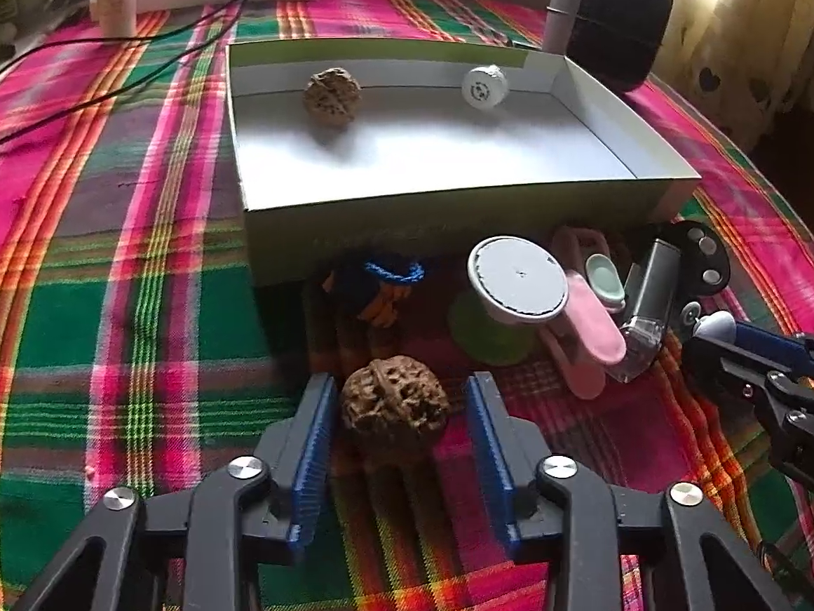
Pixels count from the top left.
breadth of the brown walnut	3 centimeters
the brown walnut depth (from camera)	11 centimeters
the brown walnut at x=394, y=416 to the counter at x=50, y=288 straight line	14 centimeters
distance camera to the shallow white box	15 centimeters
